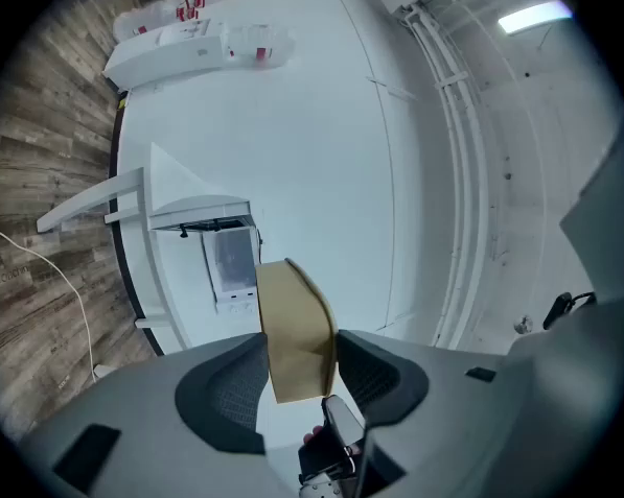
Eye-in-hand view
Who's closer to the camera, the surface at (279, 123) or the surface at (394, 138)? Tell me briefly. the surface at (279, 123)
For the surface at (321, 284) and the surface at (215, 239), whose distance to the camera is larger? Tell me briefly. Looks like the surface at (321, 284).
Give me the range from the camera to the surface at (402, 143). Tell me briefly. That's 1.306 metres.
What is the depth value of the surface at (338, 126)? Tell me briefly. Around 1.060 metres.
please estimate depth for the surface at (314, 274)
Tell me briefly. The surface at (314, 274) sits about 1.185 metres away.
